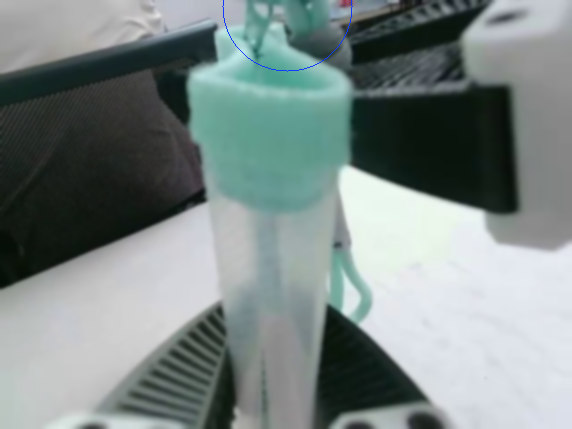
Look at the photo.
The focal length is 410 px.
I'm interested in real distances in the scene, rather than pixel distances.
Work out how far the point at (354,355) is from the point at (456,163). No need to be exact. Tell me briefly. Roughly 83 mm in a straight line.
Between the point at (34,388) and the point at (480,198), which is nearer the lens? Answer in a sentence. The point at (480,198) is the nearer one.
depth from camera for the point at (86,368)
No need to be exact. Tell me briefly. Roughly 252 mm.
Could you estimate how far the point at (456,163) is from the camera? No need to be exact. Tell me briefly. About 71 mm.
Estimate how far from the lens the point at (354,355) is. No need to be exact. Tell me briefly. Looks like 133 mm.
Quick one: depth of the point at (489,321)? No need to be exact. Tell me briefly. Maybe 239 mm.
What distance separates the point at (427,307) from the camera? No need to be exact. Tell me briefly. Maybe 252 mm.
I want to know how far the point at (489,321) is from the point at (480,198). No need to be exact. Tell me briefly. 203 mm or so.
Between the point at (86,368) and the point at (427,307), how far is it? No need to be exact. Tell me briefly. Approximately 214 mm.
